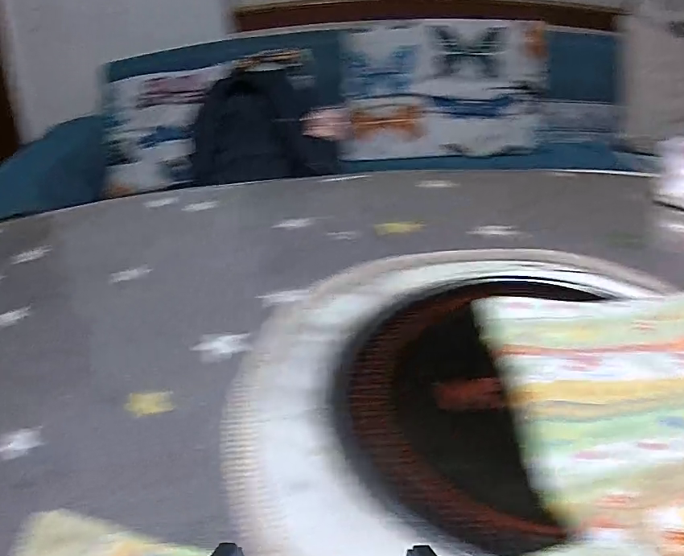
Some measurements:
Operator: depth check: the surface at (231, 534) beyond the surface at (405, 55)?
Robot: No
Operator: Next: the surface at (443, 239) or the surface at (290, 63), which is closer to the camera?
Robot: The surface at (443, 239)
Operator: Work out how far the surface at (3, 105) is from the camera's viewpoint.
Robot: 1.92m
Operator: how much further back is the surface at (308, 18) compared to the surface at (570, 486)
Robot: 1.76m
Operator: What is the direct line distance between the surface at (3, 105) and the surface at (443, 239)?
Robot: 2.08m
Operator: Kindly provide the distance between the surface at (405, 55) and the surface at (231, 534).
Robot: 1.69m
